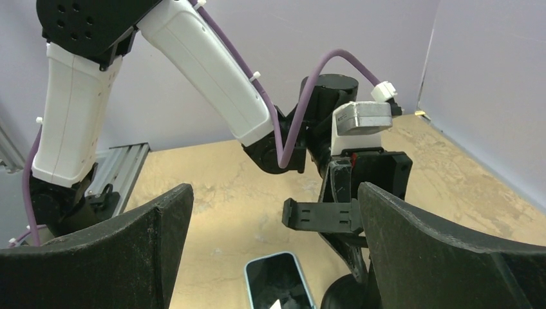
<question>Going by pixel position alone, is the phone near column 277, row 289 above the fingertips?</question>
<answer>No</answer>
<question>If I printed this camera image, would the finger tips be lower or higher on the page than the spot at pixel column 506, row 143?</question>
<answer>Lower</answer>
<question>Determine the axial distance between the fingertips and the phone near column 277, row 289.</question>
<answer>Roughly 0.5 inches</answer>
